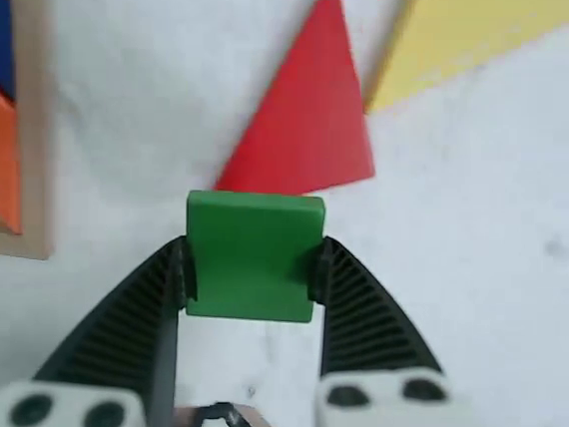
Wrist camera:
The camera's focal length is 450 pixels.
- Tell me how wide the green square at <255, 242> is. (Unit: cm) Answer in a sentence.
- For the green square at <255, 242>, the width is 3.4 cm.
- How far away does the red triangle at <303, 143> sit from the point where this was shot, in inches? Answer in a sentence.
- The range from the camera to the red triangle at <303, 143> is 6.3 in.
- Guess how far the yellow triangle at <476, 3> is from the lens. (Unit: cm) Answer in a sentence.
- Seen from the camera, the yellow triangle at <476, 3> lies at a depth of 14.5 cm.
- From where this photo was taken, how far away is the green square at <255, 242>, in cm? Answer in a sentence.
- The range from the camera to the green square at <255, 242> is 12.6 cm.
